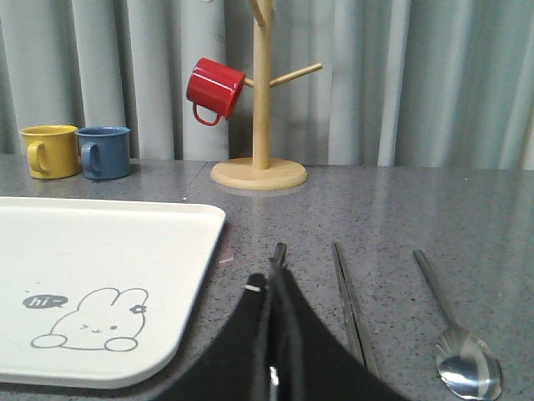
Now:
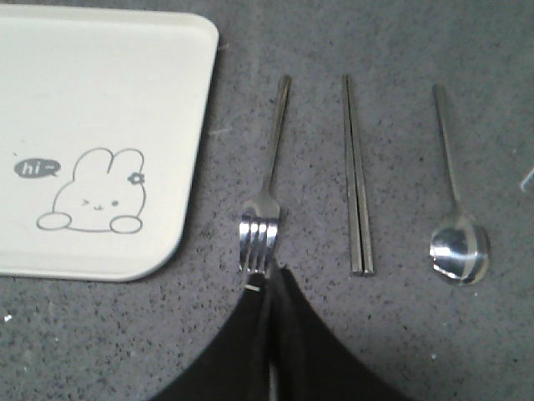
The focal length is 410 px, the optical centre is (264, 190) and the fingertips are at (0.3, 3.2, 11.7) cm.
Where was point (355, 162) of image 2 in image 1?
[349, 297]
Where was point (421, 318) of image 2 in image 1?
out of view
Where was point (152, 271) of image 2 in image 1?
[139, 381]
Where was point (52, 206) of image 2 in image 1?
[51, 330]
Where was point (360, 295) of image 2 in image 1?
out of view
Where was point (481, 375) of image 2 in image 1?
out of view
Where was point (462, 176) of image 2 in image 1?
[455, 311]
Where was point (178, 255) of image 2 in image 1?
[170, 371]
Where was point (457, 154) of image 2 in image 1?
[446, 296]
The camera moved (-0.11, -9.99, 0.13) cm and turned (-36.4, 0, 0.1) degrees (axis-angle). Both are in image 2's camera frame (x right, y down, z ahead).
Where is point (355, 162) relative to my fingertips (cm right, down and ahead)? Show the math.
Match in image 1: (349, 297)
Lens distortion: small
Without the rotation = (349, 297) rotated by (36.4, 0, -0.1) degrees = (353, 26)
Shift in y = 26 − 162 = -136 px
Pixels from centre = 26 − 190 = -164 px
Depth = (focal length × move down − pixels from centre × move ahead) ÷ shift = (410 × (-9.99) − (-164) × 0.13) ÷ (-136) = (-4095.9 − (-21.32)) ÷ (-136) = -4074.58 ÷ (-136) = 30.0 cm
Right of the camera = (x − centre x) × depth ÷ focal length = (355 − 264) × 30.0 ÷ 410 = 6.7 cm
Down from the camera = (y − centre y) × depth ÷ focal length = (162 − 190) × 30.0 ÷ 410 = -2.0 cm
From the fingertips = (right, down, depth) − fingertips = (6.7, -2.0, 30.0) − (0.3, 3.2, 11.7) = (6.4, -5.2, 18.3) cm
Would the fingertips close on that exact spot? no
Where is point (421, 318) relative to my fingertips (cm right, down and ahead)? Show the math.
Match in image 1: out of view, so can't triangulate
Estimated depth ≈ 24.0 cm
Right of the camera = (x − centre x) × depth ÷ focal length = (421 − 264) × 24.0 ÷ 410 = 9.2 cm
Down from the camera = (y − centre y) × depth ÷ focal length = (318 − 190) × 24.0 ÷ 410 = 7.5 cm
From the fingertips = (right, down, depth) − fingertips = (9.2, 7.5, 24.0) − (0.3, 3.2, 11.7) = (8.9, 4.3, 12.3) cm
Would the fingertips close on that exact spot? no
